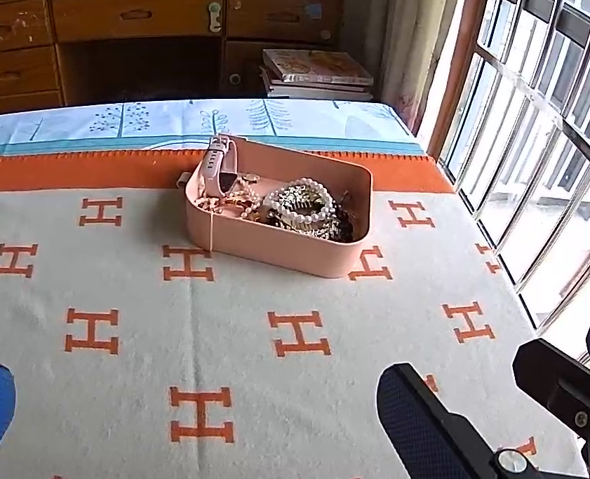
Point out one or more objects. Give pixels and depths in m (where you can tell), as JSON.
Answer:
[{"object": "pink tray", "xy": [289, 255], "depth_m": 0.395}, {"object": "wooden desk", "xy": [145, 22], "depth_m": 1.045}, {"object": "pearl bracelet", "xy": [299, 199]}, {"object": "pink watch", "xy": [220, 173]}]

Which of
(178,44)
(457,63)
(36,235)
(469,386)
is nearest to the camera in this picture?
(469,386)

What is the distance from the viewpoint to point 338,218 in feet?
1.472

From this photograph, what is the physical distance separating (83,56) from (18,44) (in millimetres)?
251

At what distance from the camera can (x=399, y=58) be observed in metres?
0.862

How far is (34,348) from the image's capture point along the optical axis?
0.298m

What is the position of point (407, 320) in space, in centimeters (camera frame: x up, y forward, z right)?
(-7.3, 38.7, 10.6)

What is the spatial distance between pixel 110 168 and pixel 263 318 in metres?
0.265

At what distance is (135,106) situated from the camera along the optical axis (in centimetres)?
58.5

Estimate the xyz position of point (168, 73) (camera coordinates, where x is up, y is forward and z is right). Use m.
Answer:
(0.594, 1.400, -0.424)

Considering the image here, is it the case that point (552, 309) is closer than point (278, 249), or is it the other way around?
point (278, 249)

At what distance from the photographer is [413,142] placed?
0.621 m

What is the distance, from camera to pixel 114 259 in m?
0.380

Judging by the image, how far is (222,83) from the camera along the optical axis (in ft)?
4.042

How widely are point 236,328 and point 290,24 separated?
41.28 inches

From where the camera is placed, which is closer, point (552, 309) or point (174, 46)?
point (552, 309)

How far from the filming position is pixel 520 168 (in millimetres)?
962

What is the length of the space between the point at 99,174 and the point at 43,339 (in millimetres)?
226
